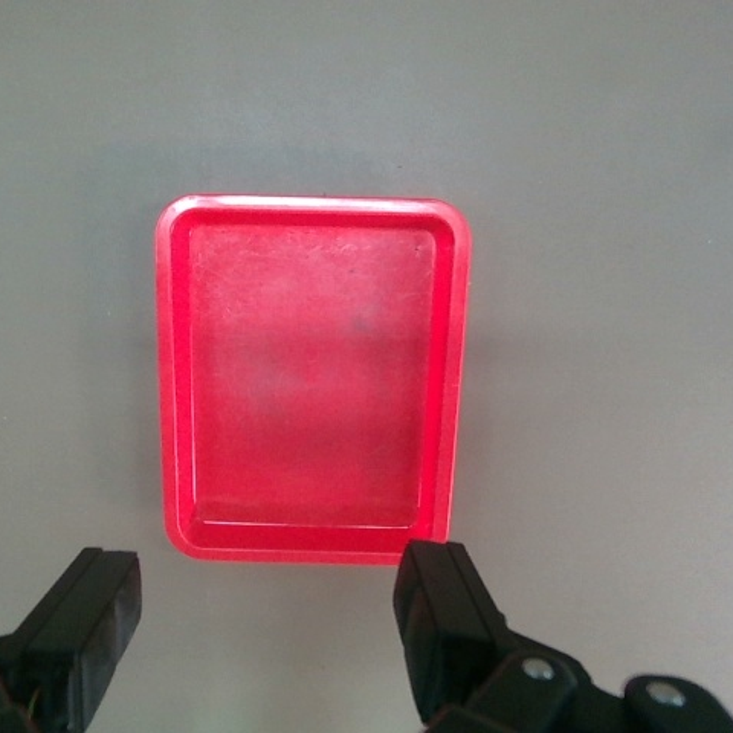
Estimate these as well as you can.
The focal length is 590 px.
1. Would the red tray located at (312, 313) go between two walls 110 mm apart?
no
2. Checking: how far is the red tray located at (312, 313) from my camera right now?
About 53.6 cm from the camera.
